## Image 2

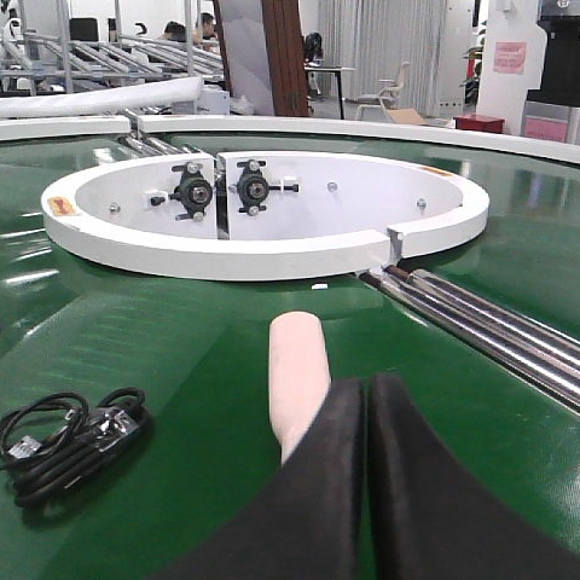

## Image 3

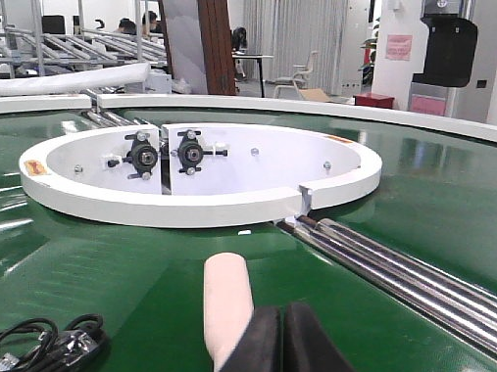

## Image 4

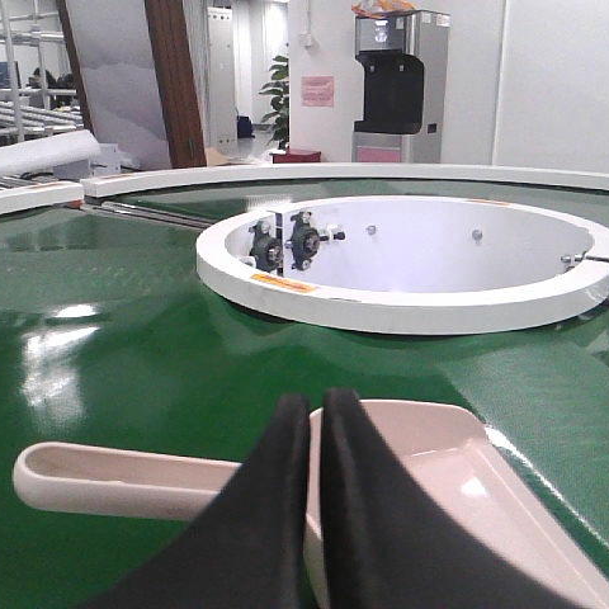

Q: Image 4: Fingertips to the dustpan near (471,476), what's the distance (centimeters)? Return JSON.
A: {"answer_cm": 32.0}
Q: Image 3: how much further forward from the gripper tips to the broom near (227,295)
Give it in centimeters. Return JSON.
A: {"answer_cm": 23.0}
